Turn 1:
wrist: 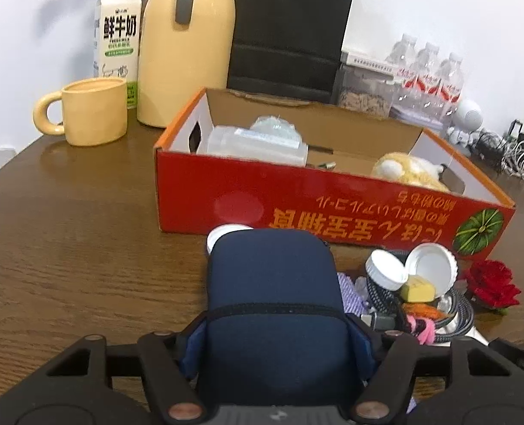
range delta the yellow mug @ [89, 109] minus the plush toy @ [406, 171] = 1.9 inches.
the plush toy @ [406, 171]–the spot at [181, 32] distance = 13.0 inches.
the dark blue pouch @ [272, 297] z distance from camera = 5.4 inches.
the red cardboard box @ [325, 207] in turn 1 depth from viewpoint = 9.3 inches.
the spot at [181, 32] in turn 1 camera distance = 14.5 inches.
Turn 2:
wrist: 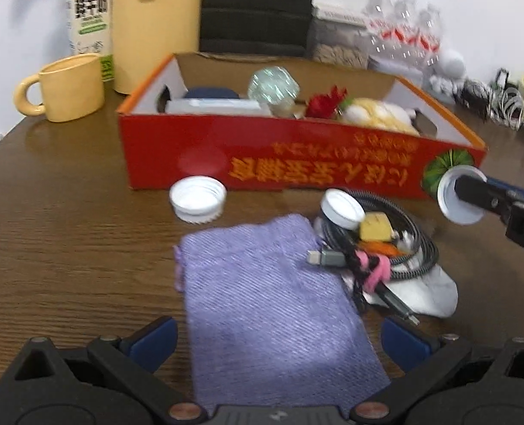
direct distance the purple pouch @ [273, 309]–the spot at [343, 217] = 2.9 inches.
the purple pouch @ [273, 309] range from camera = 6.8 inches.
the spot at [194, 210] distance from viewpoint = 8.8 inches.
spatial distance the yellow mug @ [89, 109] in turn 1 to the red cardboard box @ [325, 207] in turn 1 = 12.5 inches.
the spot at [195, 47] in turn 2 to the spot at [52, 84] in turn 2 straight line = 8.7 inches.
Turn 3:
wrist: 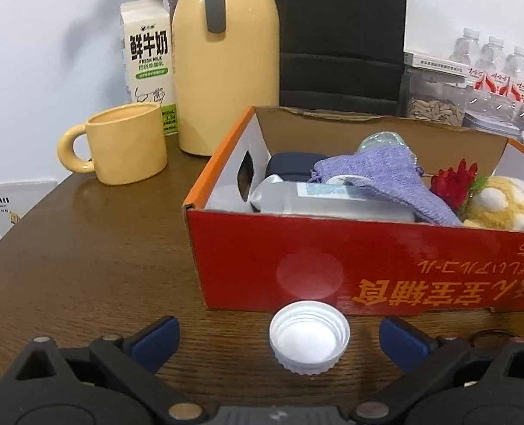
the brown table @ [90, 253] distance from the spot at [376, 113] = 17.5 inches.
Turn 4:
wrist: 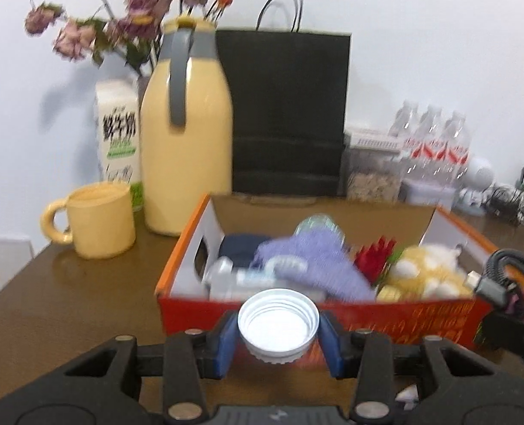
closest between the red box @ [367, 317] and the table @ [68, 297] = The red box.
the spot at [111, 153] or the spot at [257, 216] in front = The spot at [257, 216].
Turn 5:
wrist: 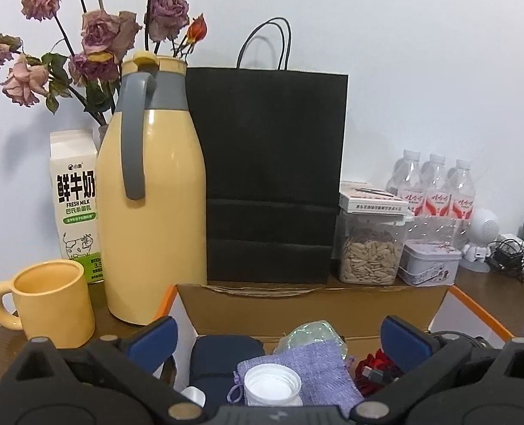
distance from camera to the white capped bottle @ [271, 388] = 7.8 inches.
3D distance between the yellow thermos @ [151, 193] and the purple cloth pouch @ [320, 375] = 9.3 inches.
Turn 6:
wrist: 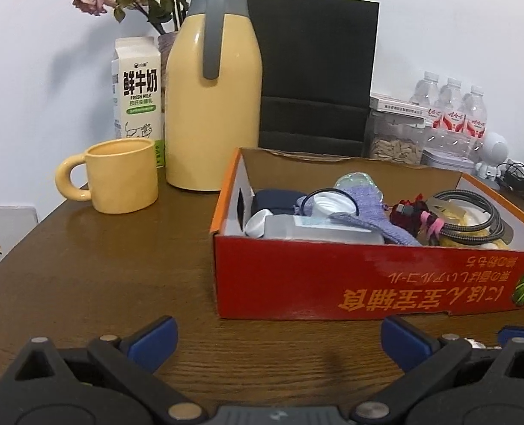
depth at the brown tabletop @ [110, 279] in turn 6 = 10.1 inches.
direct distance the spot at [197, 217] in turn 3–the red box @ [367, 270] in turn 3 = 3.5 inches.
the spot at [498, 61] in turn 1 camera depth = 23.0 inches.
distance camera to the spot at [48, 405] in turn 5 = 1.9 inches.
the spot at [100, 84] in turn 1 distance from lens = 15.9 inches.
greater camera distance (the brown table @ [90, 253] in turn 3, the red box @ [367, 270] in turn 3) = The brown table.
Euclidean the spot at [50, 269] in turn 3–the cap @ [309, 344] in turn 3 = 8.5 inches.
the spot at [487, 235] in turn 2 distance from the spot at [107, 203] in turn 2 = 13.9 inches.
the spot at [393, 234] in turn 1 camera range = 9.9 inches.
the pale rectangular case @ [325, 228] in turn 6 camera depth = 8.6 inches.
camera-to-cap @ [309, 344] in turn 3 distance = 5.7 inches.
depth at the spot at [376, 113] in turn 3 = 18.7 inches.
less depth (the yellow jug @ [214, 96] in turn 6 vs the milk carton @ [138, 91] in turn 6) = The yellow jug.
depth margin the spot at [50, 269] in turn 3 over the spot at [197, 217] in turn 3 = 2.9 inches.
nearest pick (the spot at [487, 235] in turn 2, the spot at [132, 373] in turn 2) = The spot at [132, 373] in turn 2.
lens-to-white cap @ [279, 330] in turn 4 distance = 5.3 inches.
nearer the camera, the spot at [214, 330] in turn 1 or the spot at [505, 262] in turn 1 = The spot at [214, 330] in turn 1.
